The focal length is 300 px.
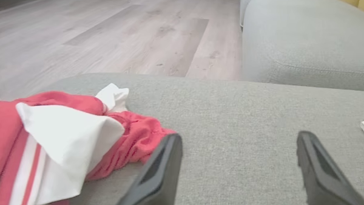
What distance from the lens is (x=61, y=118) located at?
248mm

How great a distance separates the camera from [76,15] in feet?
8.032

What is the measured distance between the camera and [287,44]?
76.0cm

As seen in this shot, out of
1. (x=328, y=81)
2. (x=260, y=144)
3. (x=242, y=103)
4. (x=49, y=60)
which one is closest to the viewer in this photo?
(x=260, y=144)

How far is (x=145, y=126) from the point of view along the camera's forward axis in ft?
0.988

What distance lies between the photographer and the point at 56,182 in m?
0.230

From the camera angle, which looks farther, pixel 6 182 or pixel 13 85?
pixel 13 85

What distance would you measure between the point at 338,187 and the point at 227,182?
8.27 inches

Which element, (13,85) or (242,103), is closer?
(242,103)

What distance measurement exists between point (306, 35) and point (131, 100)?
0.591m

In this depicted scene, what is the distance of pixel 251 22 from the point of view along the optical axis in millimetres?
1215

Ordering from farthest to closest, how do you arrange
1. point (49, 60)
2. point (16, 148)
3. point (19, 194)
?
point (49, 60) → point (16, 148) → point (19, 194)

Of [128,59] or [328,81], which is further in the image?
[128,59]

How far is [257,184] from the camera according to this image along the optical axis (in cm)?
26.7

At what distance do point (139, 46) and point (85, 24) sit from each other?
600 mm

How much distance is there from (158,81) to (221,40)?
1577 mm

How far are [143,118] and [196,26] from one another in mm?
2048

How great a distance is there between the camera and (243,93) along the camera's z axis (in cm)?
44.4

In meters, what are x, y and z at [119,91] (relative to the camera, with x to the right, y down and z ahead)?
(-0.074, -0.014, 0.382)

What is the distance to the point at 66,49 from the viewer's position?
176.2 centimetres

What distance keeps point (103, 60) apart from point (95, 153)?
1.429 metres

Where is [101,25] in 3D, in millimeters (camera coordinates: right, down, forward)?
(-550, -537, 2224)

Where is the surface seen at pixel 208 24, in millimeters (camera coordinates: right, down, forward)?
(214, -620, 2373)
